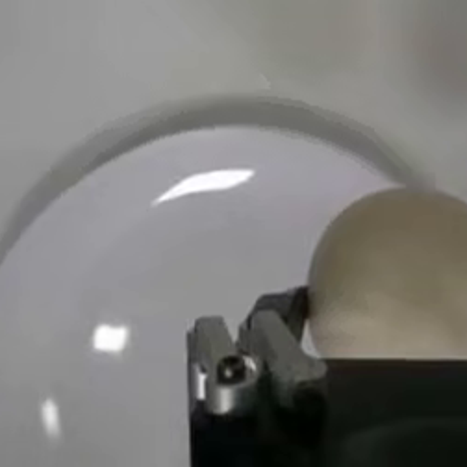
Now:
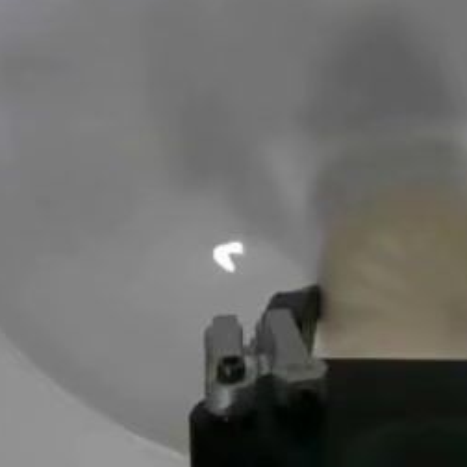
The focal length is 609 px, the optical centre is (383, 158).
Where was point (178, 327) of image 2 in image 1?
out of view
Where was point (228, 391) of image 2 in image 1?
on the gripper
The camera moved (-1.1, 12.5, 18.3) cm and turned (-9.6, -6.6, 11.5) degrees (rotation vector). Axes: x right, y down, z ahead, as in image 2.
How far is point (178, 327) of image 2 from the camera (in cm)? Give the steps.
Same point in image 1: out of view, so can't triangulate
Depth by eye ≈ 24.3 cm
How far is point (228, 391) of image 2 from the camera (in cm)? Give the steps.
Same point in image 1: it moves with the camera, so can't triangulate
Depth by eye ≈ 14.3 cm
